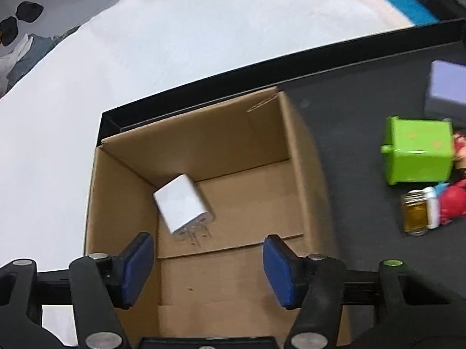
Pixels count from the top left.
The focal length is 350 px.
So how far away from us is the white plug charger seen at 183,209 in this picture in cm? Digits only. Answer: 27.8
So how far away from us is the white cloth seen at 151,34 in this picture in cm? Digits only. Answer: 42.7
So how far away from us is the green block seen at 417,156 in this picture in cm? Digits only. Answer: 20.7
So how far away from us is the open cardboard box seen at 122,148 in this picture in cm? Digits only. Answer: 25.9
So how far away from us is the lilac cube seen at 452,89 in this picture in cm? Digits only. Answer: 21.4
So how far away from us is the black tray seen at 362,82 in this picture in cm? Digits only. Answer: 28.9
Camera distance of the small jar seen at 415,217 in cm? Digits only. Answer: 21.5
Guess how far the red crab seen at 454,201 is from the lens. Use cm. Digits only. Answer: 20.1
